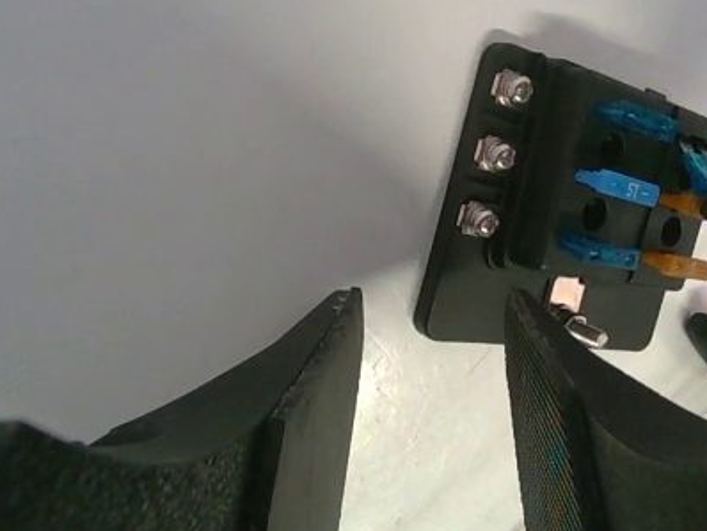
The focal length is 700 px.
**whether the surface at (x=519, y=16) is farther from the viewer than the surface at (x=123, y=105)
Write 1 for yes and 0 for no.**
1

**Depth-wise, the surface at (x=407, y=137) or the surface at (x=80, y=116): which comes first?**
Closer: the surface at (x=80, y=116)

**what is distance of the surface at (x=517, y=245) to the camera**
It's about 15.5 centimeters away.

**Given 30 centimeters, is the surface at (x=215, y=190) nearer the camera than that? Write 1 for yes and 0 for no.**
1

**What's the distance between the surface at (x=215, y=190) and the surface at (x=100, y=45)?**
Roughly 3.2 centimeters.

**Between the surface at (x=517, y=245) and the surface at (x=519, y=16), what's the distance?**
About 5.3 centimeters.

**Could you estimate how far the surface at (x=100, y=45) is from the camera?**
The surface at (x=100, y=45) sits about 11.9 centimeters away.

